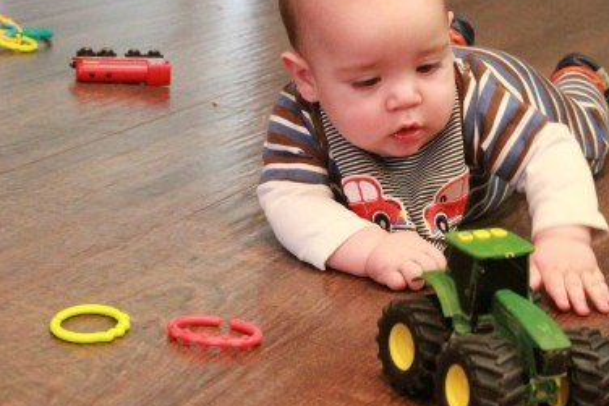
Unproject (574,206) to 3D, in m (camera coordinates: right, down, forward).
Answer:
(0.26, 0.00, 1.35)

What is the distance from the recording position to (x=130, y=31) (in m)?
2.34

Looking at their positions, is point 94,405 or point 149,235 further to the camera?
point 149,235

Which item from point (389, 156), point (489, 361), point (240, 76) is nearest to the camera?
point (489, 361)

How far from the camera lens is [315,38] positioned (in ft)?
4.26

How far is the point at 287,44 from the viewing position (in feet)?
7.56

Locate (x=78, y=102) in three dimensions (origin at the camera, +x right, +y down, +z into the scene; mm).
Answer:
(-296, -132, 1891)

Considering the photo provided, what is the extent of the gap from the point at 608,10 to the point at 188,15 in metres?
0.86

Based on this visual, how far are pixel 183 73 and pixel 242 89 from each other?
12 centimetres

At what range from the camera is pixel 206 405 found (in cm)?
107

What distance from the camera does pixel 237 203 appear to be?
1.53 m

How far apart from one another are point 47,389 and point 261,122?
0.82 metres

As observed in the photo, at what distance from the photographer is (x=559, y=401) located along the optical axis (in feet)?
3.36

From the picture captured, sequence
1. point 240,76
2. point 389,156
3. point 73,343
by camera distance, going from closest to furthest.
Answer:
1. point 73,343
2. point 389,156
3. point 240,76

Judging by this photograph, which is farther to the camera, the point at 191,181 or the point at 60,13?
the point at 60,13

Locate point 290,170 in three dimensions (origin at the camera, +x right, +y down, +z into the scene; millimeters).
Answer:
(-13, -32, 1404)

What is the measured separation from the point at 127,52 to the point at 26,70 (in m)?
0.15

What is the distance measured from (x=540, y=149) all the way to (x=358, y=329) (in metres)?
0.30

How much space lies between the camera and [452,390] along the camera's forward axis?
1015mm

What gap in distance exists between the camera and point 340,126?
4.40ft

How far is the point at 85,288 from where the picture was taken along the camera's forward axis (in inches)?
50.0

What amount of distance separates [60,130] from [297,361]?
70cm
